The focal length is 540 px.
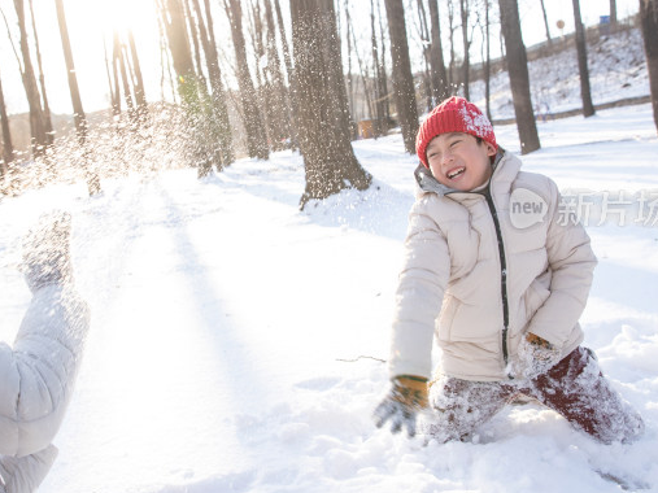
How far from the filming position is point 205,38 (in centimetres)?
1651

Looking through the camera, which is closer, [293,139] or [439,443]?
[439,443]

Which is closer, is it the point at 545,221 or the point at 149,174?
the point at 545,221

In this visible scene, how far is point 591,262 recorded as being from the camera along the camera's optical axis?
2.06 meters

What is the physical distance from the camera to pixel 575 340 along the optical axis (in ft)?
6.84

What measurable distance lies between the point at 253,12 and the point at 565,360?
23.0 metres

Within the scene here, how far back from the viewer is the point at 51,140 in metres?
16.4

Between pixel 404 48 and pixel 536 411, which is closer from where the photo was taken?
pixel 536 411

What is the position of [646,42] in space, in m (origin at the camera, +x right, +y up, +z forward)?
(6.07, 3.96, 10.86)

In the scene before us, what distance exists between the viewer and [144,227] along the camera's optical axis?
7.01m

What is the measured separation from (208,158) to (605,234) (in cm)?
943

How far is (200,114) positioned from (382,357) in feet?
38.1

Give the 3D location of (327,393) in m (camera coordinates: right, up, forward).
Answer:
(-0.01, -0.62, 2.38)

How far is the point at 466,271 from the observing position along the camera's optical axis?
1.98 metres

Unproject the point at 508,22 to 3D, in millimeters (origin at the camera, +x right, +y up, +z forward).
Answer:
(3106, 3935, 9618)

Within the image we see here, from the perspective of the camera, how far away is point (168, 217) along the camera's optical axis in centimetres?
756

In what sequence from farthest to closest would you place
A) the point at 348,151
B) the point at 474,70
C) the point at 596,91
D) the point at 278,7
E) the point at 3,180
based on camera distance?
the point at 474,70, the point at 596,91, the point at 278,7, the point at 3,180, the point at 348,151

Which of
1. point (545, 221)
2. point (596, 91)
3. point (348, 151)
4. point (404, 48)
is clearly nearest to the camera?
point (545, 221)

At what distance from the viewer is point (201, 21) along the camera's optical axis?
1663 cm

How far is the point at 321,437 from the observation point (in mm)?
2093

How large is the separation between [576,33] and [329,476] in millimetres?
18892

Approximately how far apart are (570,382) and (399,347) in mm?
669

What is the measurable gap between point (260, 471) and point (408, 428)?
1.84 feet
